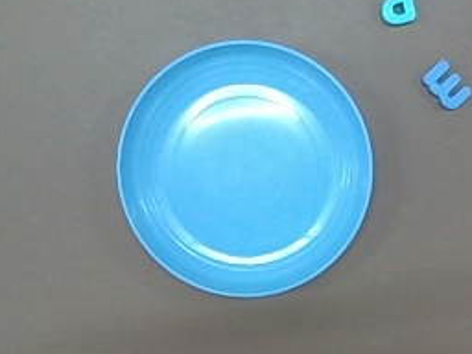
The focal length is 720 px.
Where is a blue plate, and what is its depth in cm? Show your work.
Location: (244, 168)
Edges: (245, 41), (245, 295)
Apparent size = 295 - 41 = 254 px
Real size: about 19.8 cm
Depth = focal length * real size / apparent size = 720 * 19.8 / 254 = 56.1 cm
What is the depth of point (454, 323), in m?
0.607
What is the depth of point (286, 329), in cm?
60.3
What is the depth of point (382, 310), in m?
0.603
